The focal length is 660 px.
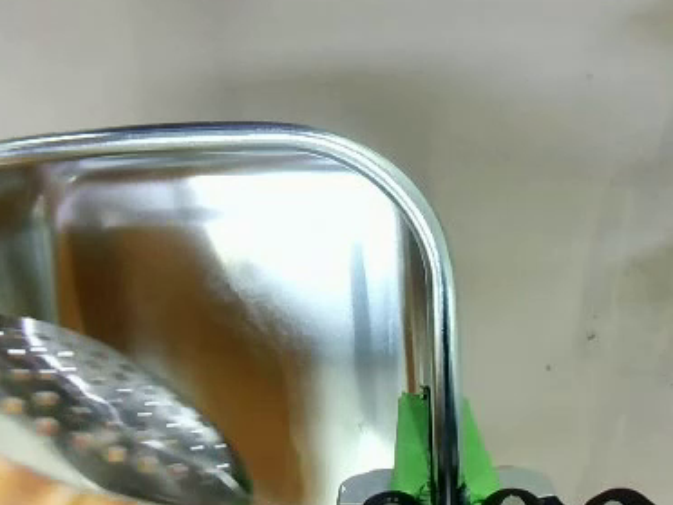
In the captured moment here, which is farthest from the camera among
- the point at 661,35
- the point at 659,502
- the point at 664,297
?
the point at 659,502

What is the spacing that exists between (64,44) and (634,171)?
0.927 feet

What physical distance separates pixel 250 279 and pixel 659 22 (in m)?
0.214

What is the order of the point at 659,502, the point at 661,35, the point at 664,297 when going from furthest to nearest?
the point at 659,502 → the point at 664,297 → the point at 661,35

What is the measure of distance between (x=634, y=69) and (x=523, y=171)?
0.068m

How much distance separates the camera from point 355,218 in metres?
0.269

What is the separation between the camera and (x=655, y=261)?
281mm

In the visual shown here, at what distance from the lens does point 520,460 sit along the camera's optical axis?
31.9 cm

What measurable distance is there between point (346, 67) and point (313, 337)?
12.0 cm

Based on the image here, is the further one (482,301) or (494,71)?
(482,301)

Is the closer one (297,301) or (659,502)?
(297,301)

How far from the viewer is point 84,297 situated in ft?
0.955

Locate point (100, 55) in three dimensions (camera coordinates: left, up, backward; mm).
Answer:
(118, 96, -301)

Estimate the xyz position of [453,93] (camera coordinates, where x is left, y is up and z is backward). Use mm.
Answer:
(-50, 70, -278)

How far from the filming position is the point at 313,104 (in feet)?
0.951

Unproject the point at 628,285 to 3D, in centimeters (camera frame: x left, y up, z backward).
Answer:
(-13.6, -1.6, -28.6)

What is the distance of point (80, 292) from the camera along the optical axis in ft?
0.953

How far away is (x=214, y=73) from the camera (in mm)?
294

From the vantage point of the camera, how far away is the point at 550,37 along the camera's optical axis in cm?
26.4

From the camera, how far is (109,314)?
0.293 m

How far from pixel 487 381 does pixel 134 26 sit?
24.3 cm

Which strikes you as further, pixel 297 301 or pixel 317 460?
pixel 317 460

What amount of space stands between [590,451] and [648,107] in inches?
6.90
